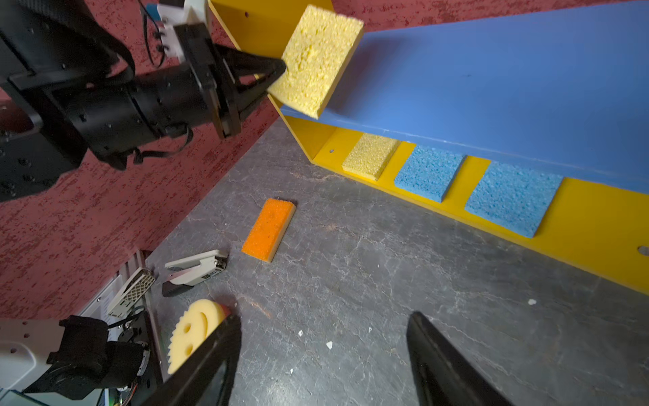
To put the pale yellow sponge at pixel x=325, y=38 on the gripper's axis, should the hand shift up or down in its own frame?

up

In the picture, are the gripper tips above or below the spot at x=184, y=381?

above

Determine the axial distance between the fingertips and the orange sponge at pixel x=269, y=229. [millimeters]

306

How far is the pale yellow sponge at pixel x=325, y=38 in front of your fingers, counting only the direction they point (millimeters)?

250

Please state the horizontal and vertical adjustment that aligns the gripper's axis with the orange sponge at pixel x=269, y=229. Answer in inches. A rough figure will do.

4 left / 6 down

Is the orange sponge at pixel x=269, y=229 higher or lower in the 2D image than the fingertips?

higher

